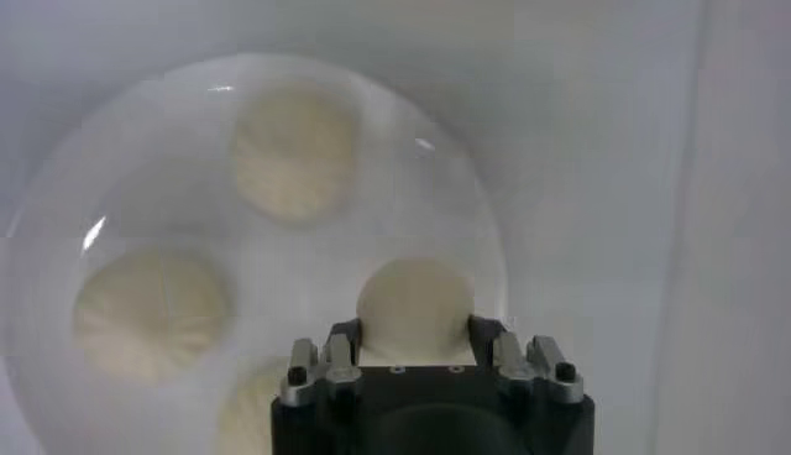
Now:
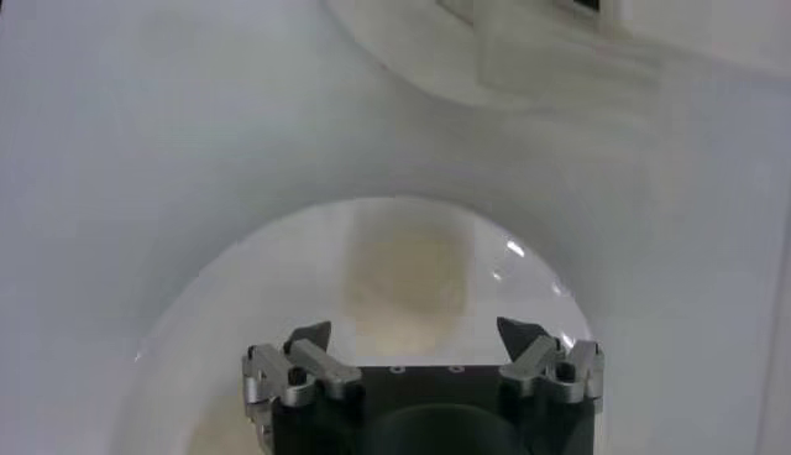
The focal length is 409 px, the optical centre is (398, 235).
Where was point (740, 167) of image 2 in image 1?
[638, 41]
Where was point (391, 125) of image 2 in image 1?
out of view
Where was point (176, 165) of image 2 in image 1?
[49, 33]
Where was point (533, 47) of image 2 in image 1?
out of view
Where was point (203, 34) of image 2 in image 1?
out of view
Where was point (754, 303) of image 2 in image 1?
[655, 175]
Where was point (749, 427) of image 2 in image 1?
[652, 293]
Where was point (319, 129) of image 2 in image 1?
out of view
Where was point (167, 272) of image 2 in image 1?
[52, 142]
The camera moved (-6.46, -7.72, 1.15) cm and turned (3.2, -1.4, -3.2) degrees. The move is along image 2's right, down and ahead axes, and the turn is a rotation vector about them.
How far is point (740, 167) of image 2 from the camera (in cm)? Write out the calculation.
In image 1: (638, 41)
Lens distortion: small
Corrected for the turn = (638, 41) rotated by (-3.2, 1.4, 3.2) degrees = (656, 79)
Shift in y = 79 - 167 = -88 px
Pixels from centre = 79 - 235 = -156 px
Depth = (focal length × move down - pixels from centre × move ahead) / shift = (409 × (-7.72) - (-156) × 1.15) / (-88) = (-3157.48 - (-179.4)) / (-88) = -2978.08 / (-88) = 33.8 cm
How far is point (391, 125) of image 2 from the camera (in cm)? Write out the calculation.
In image 1: out of view, so can't triangulate
Depth ≈ 27.3 cm
